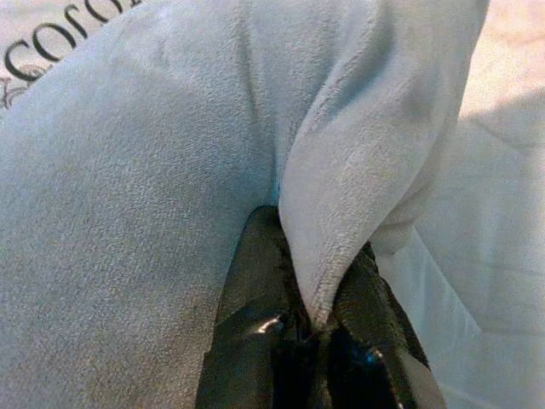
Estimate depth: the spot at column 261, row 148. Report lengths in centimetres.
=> 9.5 cm.
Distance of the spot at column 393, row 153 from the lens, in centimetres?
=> 7.3 cm.
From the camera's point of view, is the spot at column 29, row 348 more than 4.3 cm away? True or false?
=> True.
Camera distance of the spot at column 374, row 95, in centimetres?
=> 8.0 cm.
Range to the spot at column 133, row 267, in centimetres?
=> 7.6 cm.
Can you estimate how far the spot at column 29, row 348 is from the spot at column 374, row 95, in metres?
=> 0.090 m.
